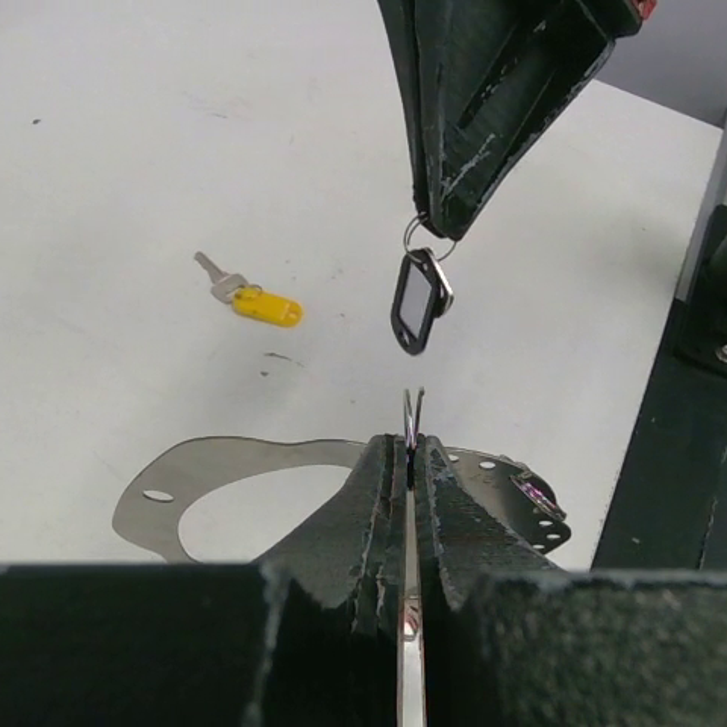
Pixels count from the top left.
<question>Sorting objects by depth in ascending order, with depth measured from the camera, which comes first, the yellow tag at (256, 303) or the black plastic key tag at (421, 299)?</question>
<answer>the black plastic key tag</answer>
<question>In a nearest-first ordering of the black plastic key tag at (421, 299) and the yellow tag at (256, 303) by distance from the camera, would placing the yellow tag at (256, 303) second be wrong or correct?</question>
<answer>correct</answer>
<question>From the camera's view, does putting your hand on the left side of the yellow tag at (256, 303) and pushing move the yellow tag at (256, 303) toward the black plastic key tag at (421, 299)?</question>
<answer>yes</answer>
